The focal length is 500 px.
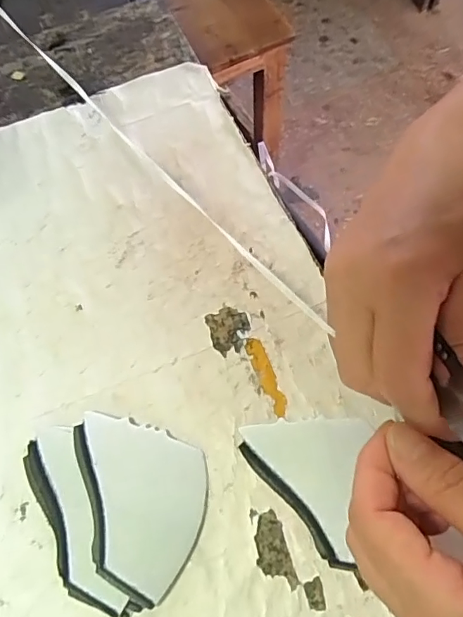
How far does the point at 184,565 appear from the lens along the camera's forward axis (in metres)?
0.26

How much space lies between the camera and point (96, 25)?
42.0cm

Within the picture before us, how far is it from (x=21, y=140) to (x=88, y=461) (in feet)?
0.80

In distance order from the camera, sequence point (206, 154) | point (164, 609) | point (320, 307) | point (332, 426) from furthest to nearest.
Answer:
1. point (206, 154)
2. point (320, 307)
3. point (332, 426)
4. point (164, 609)

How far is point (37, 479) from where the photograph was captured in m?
0.27

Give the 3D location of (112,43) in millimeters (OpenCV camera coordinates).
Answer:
(-99, -220, 410)

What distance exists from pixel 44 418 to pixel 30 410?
1.0cm

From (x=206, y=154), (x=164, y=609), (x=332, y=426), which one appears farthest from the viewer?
(x=206, y=154)

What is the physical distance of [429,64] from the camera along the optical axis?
1.40 metres

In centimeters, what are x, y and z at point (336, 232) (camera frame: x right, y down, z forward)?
(24.2, -17.9, 117.9)

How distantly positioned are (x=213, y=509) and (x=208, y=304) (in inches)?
4.64

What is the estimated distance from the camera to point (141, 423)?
28.4 centimetres

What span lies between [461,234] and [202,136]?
218 mm

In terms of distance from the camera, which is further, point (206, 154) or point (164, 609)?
point (206, 154)

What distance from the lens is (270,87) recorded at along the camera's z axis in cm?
83.7

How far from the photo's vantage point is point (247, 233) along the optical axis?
33.2cm

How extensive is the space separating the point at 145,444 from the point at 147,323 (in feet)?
0.24

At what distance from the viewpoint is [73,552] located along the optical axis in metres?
0.26

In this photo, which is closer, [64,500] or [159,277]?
[64,500]

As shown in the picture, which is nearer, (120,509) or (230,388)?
(120,509)

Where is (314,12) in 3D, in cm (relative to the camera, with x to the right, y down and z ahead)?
(24.8, -89.5, 150.4)

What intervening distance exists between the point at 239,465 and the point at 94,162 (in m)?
0.23

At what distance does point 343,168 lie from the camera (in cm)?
127.0
